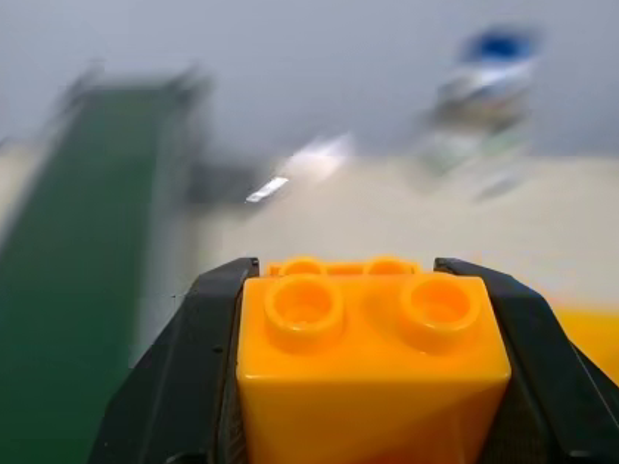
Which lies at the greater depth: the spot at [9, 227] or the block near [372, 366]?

spot at [9, 227]

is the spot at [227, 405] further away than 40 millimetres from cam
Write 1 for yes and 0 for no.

1

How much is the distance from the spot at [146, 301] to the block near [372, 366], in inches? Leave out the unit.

8.3

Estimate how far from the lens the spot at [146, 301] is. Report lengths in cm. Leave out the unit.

26.3

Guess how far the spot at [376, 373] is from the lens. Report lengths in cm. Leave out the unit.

6.7

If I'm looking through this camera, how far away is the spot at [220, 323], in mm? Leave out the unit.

73

